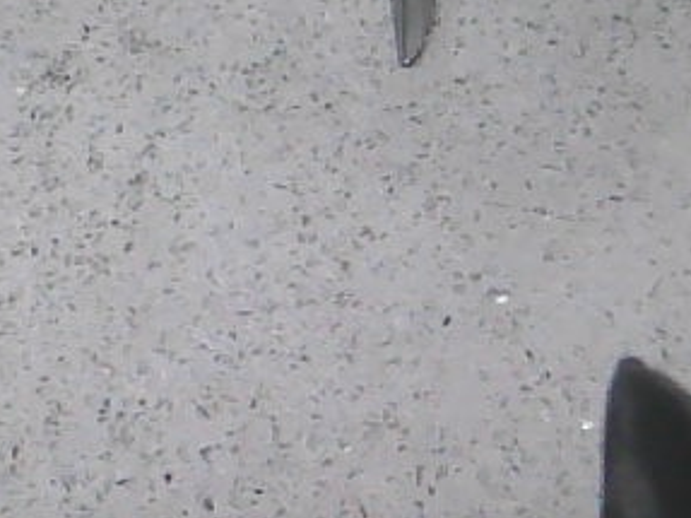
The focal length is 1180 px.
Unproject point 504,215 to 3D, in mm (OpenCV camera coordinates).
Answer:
(39, -11, 295)

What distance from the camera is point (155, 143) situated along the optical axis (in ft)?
0.938

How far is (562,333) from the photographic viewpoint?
0.284 meters

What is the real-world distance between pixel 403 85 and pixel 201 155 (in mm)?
57

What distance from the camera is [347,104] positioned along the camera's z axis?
30.0 cm

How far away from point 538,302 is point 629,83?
72mm

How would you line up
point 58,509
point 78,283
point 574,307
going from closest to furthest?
point 58,509, point 78,283, point 574,307

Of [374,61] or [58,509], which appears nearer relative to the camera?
[58,509]

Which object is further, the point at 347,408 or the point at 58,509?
the point at 347,408

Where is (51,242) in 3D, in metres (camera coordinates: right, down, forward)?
(-0.068, -0.004, 0.270)

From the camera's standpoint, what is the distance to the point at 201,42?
30.0 centimetres

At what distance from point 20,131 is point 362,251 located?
0.286 feet

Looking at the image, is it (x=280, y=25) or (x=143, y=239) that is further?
(x=280, y=25)

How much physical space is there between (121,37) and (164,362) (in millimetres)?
88

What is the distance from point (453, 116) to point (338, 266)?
5.3cm

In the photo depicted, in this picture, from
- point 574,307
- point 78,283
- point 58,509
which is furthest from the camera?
point 574,307

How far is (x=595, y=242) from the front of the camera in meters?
0.296

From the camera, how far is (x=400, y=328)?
27.8 cm

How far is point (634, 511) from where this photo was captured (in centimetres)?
11.1

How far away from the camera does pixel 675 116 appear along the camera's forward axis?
316mm

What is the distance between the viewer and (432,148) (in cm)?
29.9

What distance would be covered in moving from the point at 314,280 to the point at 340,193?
24 mm

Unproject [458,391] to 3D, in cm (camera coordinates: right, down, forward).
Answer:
(2.6, 3.0, 27.3)
